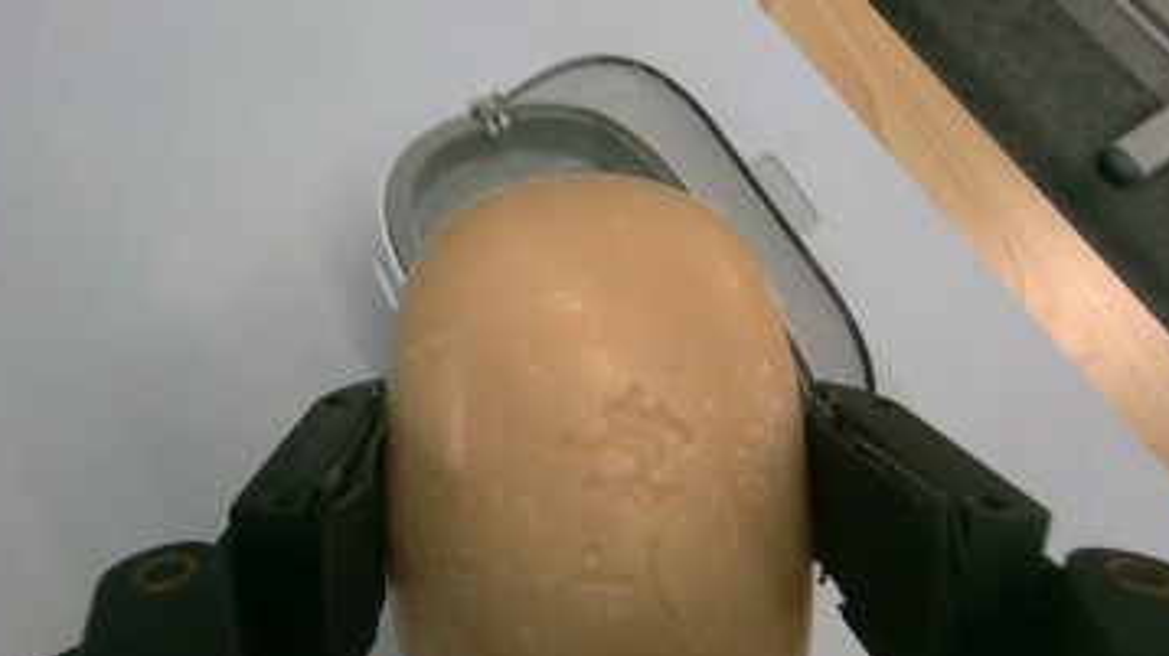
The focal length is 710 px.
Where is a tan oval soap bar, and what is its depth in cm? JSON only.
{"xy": [602, 527], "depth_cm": 7.7}
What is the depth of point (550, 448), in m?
0.08
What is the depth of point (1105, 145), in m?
1.08
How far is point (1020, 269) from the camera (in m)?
0.26
